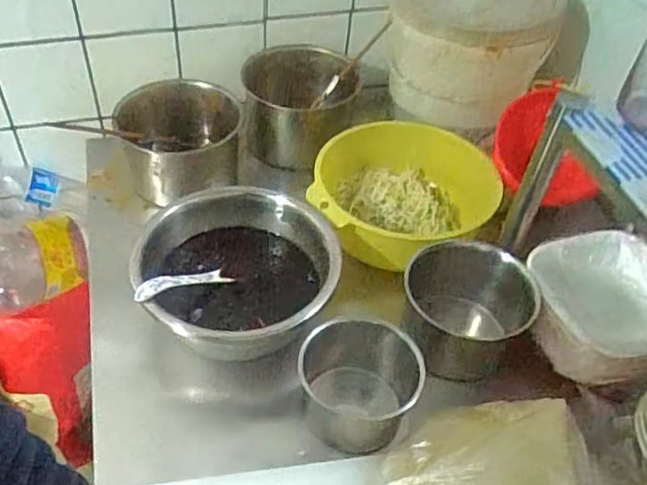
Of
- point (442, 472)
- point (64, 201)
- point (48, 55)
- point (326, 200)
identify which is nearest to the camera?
point (442, 472)

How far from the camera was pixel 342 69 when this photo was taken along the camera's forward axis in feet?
3.78

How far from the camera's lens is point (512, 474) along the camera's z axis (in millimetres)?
642

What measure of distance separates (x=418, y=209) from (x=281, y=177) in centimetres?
27.9

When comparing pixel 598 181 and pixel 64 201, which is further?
pixel 64 201

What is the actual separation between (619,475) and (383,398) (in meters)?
0.27

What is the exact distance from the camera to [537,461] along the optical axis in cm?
65.7

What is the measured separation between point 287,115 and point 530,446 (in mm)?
650

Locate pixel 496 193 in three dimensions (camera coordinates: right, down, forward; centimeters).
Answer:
(26.5, -7.4, 100.8)

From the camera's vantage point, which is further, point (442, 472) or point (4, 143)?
point (4, 143)

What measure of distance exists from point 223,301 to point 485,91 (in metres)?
0.55

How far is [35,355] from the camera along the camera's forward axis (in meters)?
1.13

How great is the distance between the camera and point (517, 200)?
2.652 ft

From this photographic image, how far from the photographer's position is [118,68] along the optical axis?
1137 millimetres

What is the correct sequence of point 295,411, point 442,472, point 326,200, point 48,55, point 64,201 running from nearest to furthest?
point 442,472
point 295,411
point 326,200
point 48,55
point 64,201

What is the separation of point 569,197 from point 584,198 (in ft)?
0.07

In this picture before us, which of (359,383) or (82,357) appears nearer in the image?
(359,383)

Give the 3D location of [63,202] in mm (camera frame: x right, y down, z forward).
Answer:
(-529, -81, 1232)

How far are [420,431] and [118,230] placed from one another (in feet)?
2.05

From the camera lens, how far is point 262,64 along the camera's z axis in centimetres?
117.2

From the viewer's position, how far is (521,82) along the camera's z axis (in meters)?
1.01

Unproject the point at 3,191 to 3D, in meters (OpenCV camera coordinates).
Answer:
(-0.612, -0.097, 1.149)

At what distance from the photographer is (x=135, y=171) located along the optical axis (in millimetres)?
973
